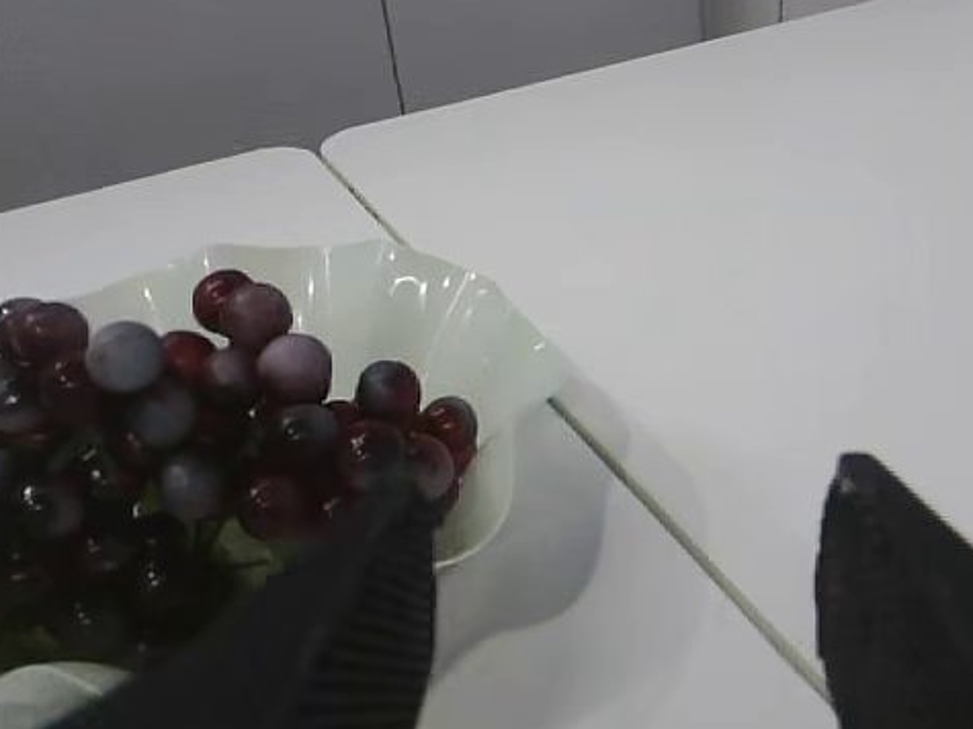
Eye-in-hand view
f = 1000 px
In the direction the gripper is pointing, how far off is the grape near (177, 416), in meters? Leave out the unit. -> 0.133
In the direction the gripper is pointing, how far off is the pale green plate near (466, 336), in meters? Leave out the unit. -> 0.236
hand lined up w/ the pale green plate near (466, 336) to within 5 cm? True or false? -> false
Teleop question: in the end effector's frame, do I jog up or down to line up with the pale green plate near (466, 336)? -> down
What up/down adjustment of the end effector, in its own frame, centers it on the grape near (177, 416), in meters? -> down by 0.073
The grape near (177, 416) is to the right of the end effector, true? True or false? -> false
